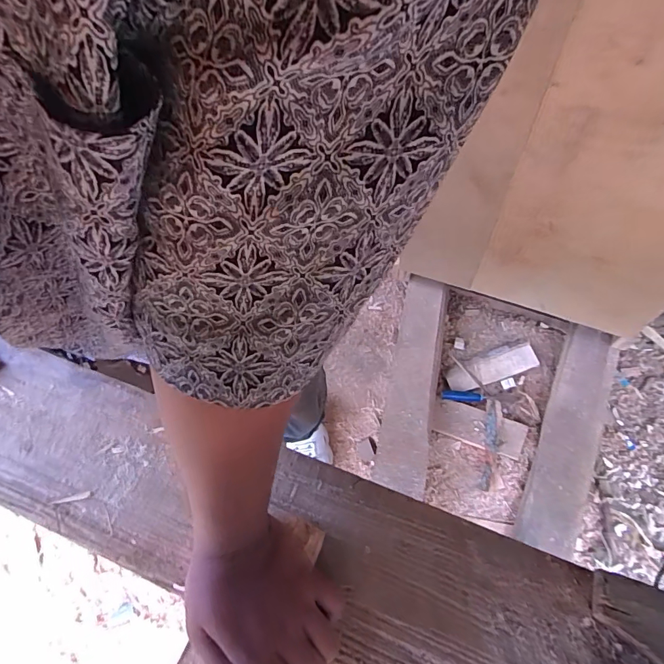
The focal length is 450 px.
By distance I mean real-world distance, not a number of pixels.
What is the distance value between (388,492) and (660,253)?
2.628ft

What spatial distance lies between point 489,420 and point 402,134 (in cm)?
112.3

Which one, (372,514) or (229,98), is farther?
(372,514)

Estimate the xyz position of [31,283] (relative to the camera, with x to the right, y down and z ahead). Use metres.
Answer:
(-0.168, -0.027, 0.250)

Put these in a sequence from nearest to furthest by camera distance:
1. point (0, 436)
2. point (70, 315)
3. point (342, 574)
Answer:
point (70, 315) → point (342, 574) → point (0, 436)

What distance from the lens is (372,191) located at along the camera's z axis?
0.528 feet

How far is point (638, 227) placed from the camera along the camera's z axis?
848 mm

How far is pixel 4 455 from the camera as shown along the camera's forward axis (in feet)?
1.515

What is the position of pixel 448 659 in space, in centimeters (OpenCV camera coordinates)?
(9.7, 27.2, 37.4)

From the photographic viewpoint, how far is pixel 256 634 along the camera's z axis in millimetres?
338

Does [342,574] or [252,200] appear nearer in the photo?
[252,200]

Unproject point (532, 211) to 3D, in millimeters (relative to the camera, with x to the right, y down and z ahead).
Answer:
(404, -243, 905)

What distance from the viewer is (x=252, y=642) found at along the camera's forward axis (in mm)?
336

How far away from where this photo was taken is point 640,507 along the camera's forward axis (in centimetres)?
115.1

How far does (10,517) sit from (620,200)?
1627 mm

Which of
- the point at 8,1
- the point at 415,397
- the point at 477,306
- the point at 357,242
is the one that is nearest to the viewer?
the point at 8,1

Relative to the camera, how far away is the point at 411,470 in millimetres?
1063

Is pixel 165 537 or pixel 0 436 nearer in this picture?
pixel 165 537

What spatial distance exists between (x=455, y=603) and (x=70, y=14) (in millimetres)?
456

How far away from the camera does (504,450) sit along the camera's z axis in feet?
3.784

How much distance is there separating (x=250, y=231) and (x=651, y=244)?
0.974 meters

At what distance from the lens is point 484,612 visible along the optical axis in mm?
389

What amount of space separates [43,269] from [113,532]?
0.287 m
